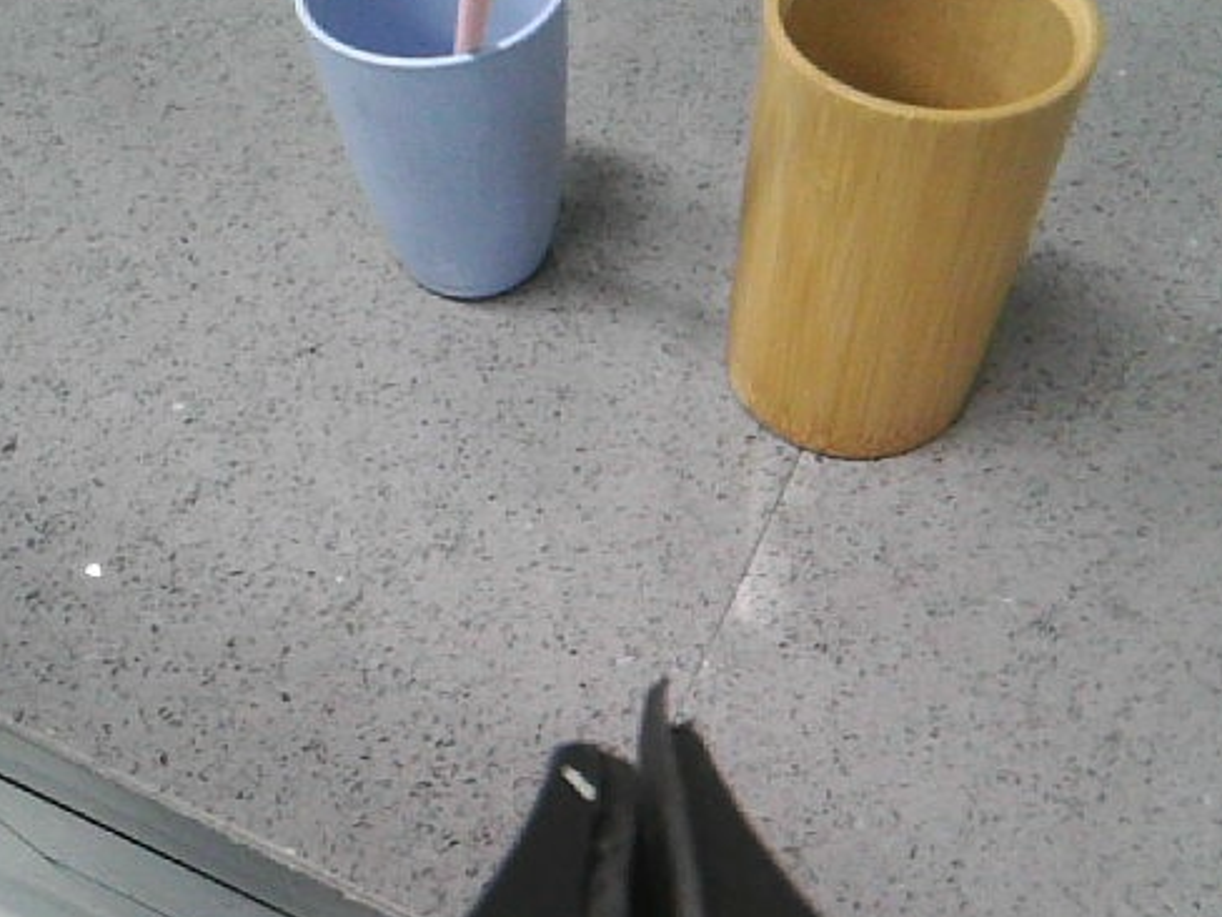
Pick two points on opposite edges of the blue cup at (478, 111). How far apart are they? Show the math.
Real size: about 7.0 cm
Endpoints: (331, 111), (564, 111)
Size in the image = 564 - 331 = 233 px
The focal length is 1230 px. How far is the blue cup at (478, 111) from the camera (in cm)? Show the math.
Distance from the camera = focal length * real size / size in the image = 1230 * 7.0 / 233 = 37.0 cm
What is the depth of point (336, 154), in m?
0.47
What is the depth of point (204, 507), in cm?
38.3
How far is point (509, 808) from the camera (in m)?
0.33
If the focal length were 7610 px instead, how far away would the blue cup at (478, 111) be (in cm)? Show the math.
Distance from the camera = focal length * real size / size in the image = 7610 * 7.0 / 233 = 228.6 cm
